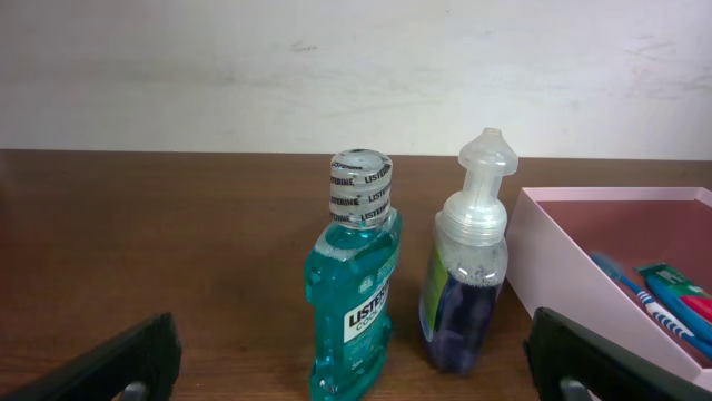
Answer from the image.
Horizontally, the toothbrush near column 669, row 318 is offset from the gripper to the right.
Right now, the teal mouthwash bottle is 86 millimeters from the gripper tips.
Relative to the camera, the toothbrush near column 669, row 318 sits at a depth of 320 millimeters.
